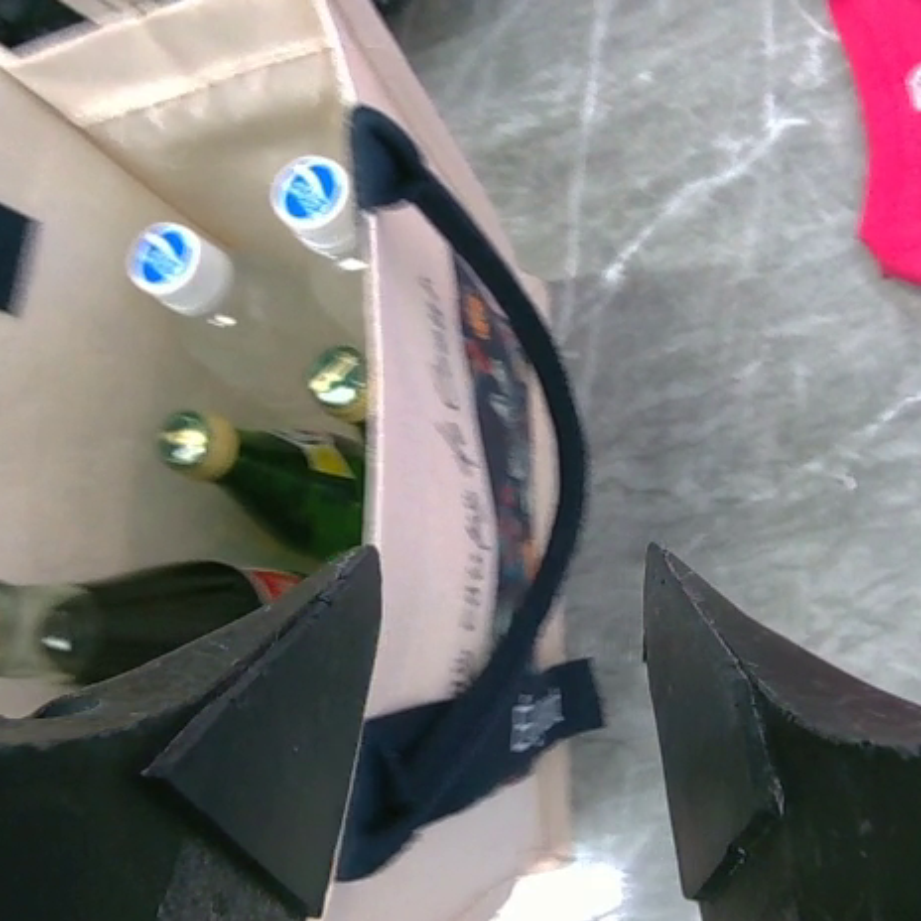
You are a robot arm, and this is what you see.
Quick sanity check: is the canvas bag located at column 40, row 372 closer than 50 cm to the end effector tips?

yes

